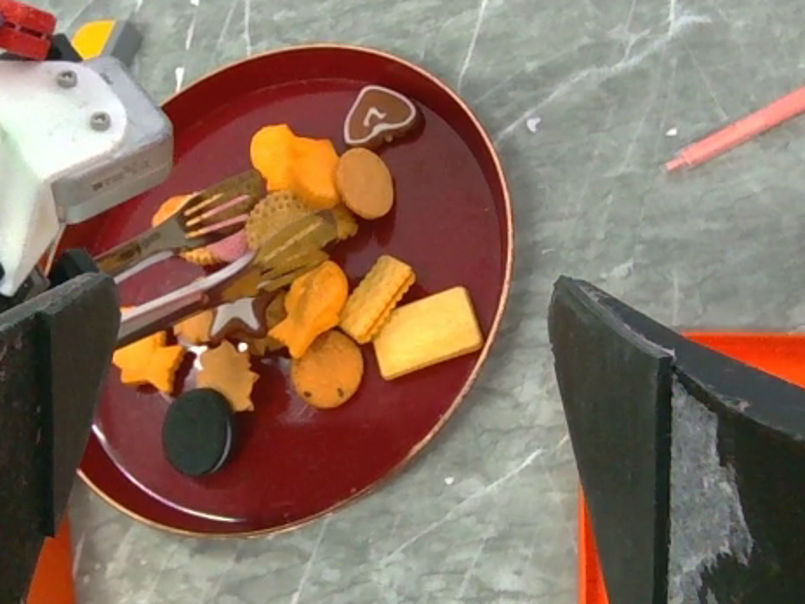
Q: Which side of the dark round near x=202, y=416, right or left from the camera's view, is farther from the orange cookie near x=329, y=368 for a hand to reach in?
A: Left
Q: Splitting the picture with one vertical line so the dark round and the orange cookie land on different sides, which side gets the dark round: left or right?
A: Left
